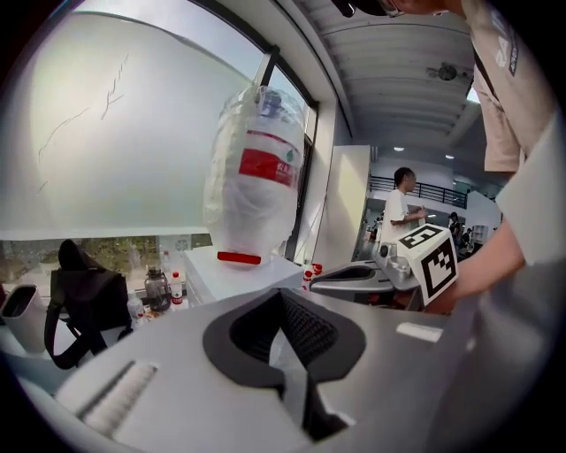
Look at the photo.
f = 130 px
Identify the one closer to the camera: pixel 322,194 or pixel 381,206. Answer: pixel 322,194
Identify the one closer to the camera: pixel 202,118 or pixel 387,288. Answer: pixel 387,288
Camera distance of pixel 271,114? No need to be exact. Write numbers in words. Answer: two hundred fifty-three millimetres
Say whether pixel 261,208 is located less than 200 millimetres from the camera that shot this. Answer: no
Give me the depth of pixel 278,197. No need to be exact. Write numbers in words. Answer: three hundred seven millimetres
